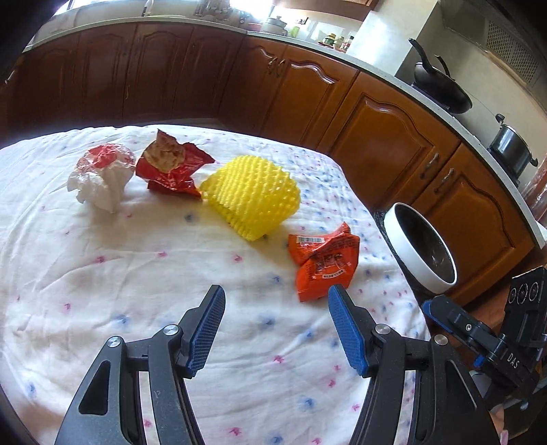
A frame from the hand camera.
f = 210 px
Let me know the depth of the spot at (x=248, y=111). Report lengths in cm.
116
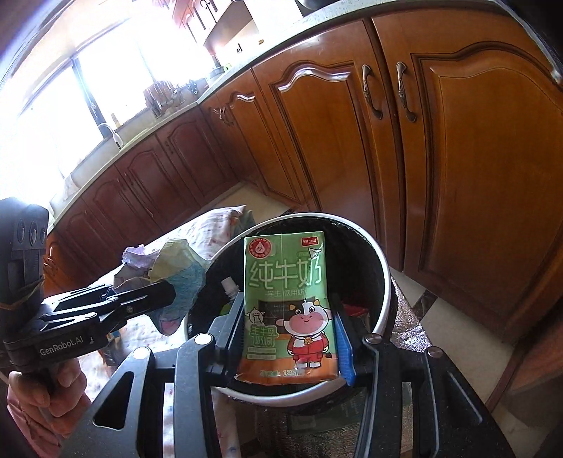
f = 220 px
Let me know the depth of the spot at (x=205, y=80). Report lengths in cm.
135
